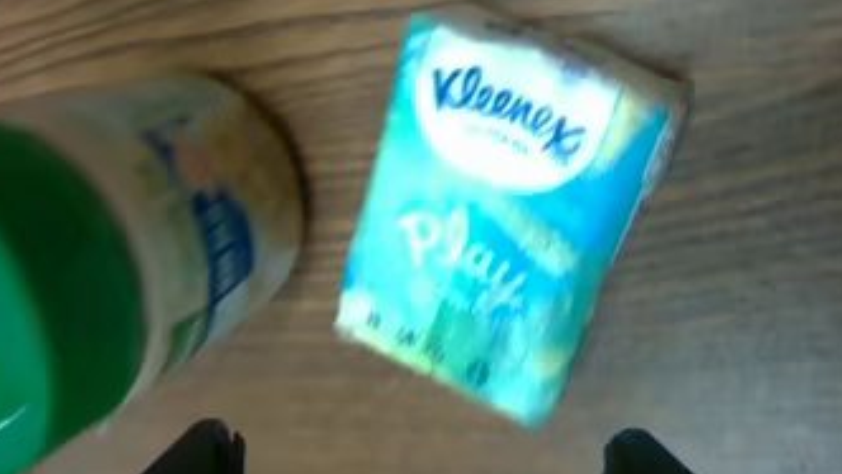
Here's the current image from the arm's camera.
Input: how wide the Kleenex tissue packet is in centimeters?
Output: approximately 4.8 centimeters
